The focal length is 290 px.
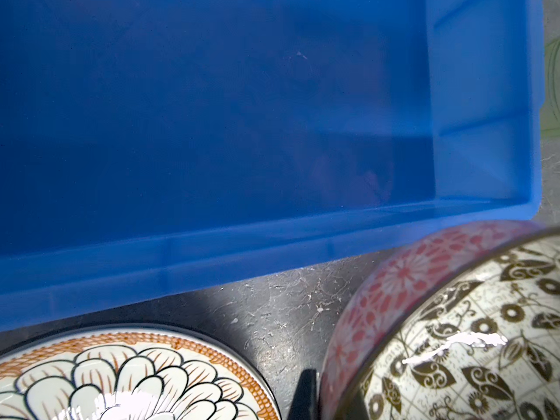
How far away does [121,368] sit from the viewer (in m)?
0.19

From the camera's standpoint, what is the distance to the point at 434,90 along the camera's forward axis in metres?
0.27

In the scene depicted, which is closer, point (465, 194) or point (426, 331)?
point (426, 331)

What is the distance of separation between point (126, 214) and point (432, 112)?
0.27 metres

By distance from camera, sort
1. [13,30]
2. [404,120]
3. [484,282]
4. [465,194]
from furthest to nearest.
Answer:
[404,120]
[465,194]
[13,30]
[484,282]

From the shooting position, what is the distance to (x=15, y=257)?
7.53 inches

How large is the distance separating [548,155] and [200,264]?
1.473 ft

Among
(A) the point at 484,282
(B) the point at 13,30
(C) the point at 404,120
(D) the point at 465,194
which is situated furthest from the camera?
(C) the point at 404,120

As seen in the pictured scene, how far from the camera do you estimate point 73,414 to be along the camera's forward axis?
0.629 ft

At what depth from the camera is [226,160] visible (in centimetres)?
22.3

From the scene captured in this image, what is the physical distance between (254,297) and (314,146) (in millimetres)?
123

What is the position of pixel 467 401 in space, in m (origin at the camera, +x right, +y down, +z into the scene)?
(0.083, 0.079, 0.115)

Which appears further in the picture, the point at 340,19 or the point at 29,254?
the point at 340,19

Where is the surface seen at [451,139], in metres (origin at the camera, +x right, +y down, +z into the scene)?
(0.162, -0.062, 0.255)

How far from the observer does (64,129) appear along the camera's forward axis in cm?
19.8

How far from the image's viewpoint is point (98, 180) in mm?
203

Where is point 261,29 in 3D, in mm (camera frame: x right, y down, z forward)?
(-11, -126, 228)

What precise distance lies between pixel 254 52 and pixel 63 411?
0.806 feet

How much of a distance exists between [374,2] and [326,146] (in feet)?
0.42

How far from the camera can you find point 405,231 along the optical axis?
158 millimetres

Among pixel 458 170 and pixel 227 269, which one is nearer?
pixel 227 269

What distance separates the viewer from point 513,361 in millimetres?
110

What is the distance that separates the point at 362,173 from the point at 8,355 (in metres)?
0.24
